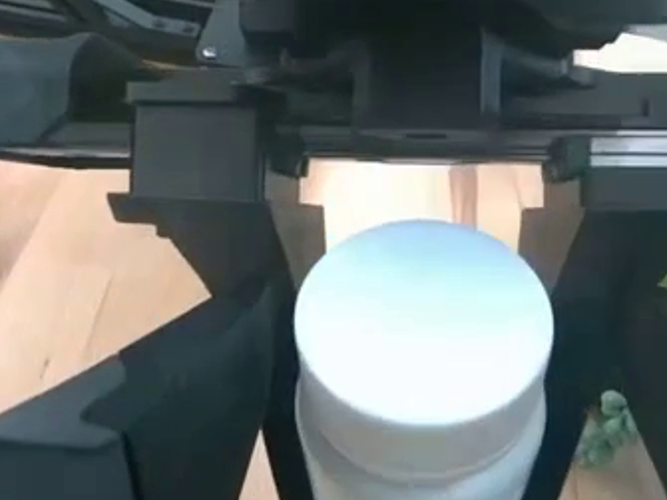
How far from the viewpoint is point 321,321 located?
85 mm

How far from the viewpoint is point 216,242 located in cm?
11.3

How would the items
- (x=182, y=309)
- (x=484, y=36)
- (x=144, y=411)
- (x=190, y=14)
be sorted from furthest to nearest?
1. (x=190, y=14)
2. (x=182, y=309)
3. (x=484, y=36)
4. (x=144, y=411)

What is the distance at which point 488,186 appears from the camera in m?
0.434

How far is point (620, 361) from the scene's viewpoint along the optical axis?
0.103 metres

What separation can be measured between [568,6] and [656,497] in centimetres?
30.9

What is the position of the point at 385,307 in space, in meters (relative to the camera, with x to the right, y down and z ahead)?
(0.007, 0.008, 0.085)

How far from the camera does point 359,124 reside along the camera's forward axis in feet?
0.344

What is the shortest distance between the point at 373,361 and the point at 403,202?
0.338 metres

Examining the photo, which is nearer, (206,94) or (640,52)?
(206,94)

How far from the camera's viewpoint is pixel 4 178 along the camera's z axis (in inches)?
14.86

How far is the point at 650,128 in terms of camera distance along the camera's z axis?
0.349ft

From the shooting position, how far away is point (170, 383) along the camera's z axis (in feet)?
0.237

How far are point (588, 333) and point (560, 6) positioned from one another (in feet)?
0.205

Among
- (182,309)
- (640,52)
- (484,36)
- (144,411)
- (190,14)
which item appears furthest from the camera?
(640,52)

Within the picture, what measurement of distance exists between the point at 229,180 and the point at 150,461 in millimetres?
52

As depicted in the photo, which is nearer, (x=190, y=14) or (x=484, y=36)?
(x=484, y=36)

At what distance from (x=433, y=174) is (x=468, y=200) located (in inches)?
1.21

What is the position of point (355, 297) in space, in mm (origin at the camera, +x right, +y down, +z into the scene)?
(3, 6, 87)

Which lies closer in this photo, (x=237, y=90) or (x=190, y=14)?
(x=237, y=90)

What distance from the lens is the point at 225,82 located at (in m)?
0.109

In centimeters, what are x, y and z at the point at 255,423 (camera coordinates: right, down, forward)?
(-1.1, 2.6, 9.8)

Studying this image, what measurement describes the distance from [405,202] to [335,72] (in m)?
0.309
